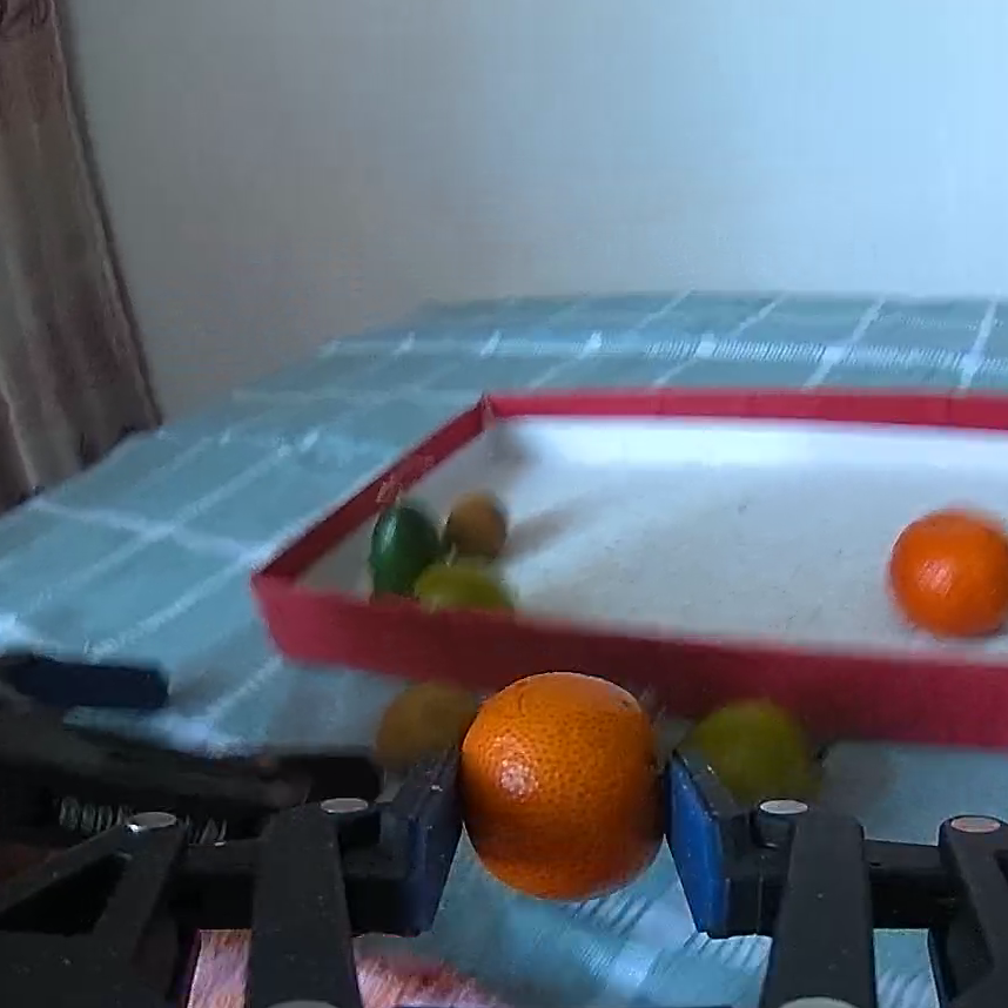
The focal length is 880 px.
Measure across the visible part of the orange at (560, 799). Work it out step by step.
Physical size ≈ 3.5 cm
Edge pixels: (550, 673), (569, 899)
Apparent size = sqrt((569 - 550)^2 + (899 - 673)^2) = 227 px
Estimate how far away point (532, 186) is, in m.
0.944
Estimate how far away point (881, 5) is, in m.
0.736
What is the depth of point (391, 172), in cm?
98.3
